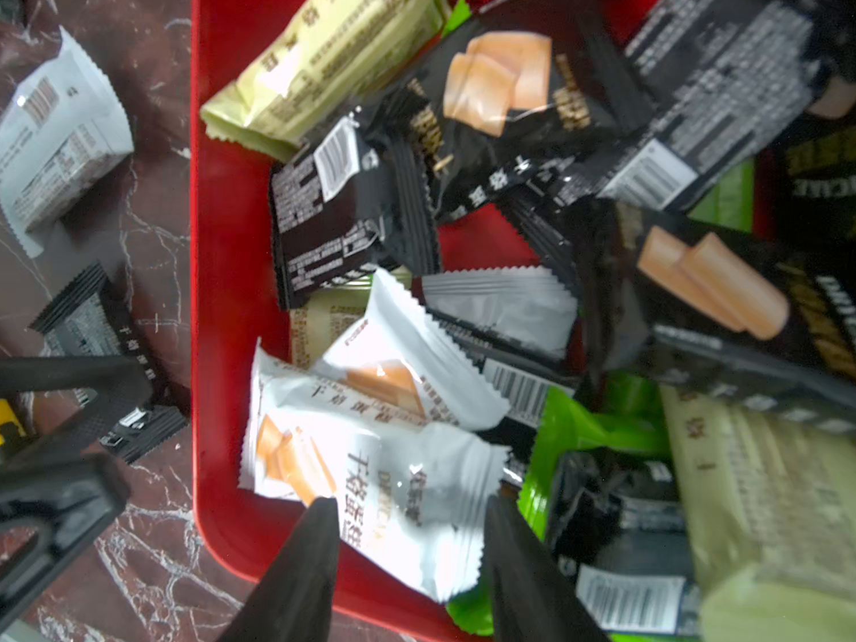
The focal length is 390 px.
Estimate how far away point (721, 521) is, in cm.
8.0
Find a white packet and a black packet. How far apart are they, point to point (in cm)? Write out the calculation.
White packet: pixel (58, 141), depth ≈ 17.6 cm
Black packet: pixel (84, 324), depth ≈ 18.8 cm
Difference in the image plane ≈ 7.9 cm
Depth difference = 18.8 − 17.6 = 1.2 cm
Total distance = √(difference in the image plane² + depth difference²) = √(7.9² + 1.2²) = 8.0 cm
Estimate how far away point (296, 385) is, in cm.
12.3
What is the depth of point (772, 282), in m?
0.088
